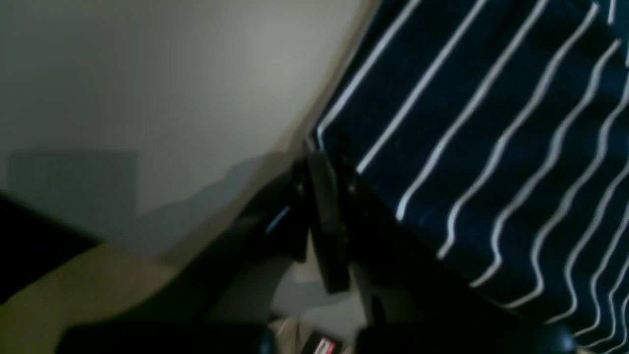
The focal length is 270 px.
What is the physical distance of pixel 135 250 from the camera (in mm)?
114

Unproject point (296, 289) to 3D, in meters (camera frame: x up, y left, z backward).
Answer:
(-0.053, 0.011, -0.129)

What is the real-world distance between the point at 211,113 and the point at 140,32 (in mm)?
43

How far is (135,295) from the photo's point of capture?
115mm

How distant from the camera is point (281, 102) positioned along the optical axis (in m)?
0.118

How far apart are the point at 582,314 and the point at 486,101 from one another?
0.486ft

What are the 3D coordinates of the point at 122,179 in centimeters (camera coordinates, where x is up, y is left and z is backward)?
(0.0, 8.3, -11.2)

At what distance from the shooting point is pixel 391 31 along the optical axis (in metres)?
0.118

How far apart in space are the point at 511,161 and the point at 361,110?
84 millimetres

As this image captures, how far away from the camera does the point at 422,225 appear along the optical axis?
13.0 cm

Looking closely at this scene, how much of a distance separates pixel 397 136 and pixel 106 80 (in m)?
0.127

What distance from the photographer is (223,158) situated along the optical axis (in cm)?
11.7

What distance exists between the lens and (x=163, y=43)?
11.1 centimetres

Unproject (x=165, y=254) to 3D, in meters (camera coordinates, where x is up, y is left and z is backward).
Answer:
(-0.033, 0.067, -0.116)

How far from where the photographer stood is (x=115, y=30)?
0.358 ft

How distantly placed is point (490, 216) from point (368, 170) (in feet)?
0.232

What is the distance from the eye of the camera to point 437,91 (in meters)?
0.126

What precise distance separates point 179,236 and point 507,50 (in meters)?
0.176
